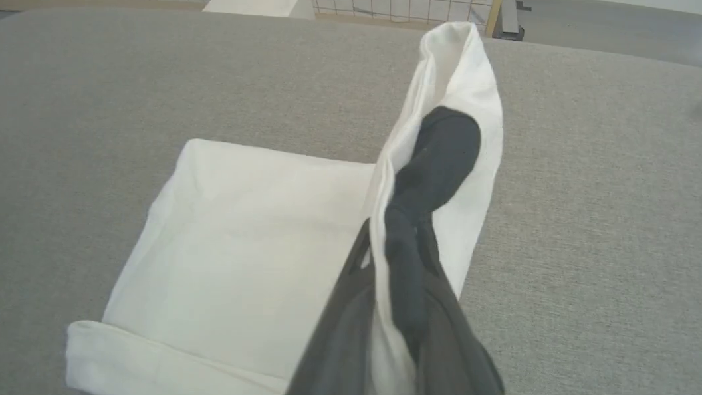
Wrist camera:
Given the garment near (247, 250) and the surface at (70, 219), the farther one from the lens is the surface at (70, 219).
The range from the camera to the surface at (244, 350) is 192 mm.
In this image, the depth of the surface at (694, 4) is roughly 688 mm.
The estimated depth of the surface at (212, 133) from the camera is 279 mm.
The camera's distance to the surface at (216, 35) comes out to 356 mm.
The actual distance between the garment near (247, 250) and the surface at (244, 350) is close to 60 mm.
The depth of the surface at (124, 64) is 344 mm.
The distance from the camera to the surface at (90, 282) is 229 mm.
